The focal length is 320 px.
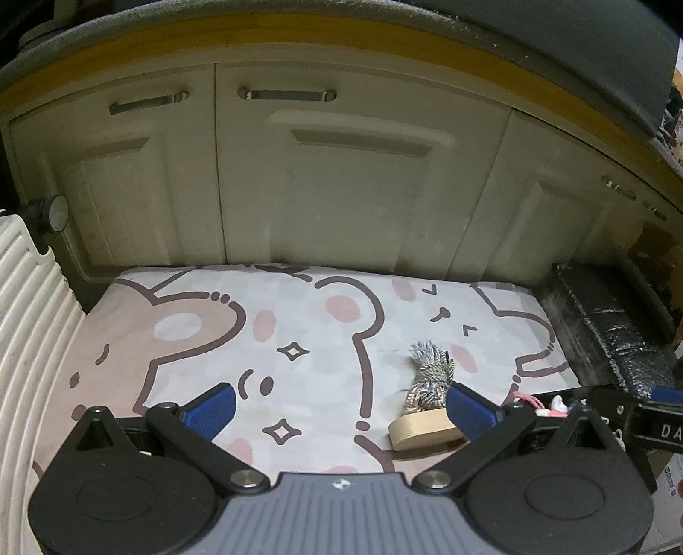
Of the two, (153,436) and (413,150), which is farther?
(413,150)

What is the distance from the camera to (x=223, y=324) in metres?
0.38

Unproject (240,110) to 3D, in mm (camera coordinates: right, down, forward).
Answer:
(-112, -223, 289)

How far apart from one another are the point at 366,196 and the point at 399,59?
0.18 metres

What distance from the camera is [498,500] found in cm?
4.9

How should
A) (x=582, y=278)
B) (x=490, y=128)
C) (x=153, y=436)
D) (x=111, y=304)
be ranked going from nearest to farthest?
(x=153, y=436), (x=490, y=128), (x=111, y=304), (x=582, y=278)

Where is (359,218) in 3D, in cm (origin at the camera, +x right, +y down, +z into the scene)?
(2.5, -12.5, 41.6)

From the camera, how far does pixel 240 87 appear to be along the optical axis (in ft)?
0.88

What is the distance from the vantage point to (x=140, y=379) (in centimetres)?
30.7

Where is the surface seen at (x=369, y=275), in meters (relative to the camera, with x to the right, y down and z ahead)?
(0.043, -0.053, 0.466)

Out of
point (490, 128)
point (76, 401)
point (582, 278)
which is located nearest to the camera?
point (76, 401)

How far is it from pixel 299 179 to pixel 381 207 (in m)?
0.11

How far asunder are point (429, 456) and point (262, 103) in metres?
0.42

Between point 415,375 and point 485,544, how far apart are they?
0.33 meters

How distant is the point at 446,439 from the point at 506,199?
33.8 cm

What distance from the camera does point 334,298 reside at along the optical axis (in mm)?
429

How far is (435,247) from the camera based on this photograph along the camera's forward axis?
459 mm

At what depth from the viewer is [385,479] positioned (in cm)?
6.1

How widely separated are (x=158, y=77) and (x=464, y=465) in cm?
41.2

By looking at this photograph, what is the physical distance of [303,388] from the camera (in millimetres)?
333

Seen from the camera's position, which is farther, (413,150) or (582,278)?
(582,278)

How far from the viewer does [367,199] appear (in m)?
0.39

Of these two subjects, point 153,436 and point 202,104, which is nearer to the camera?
point 153,436
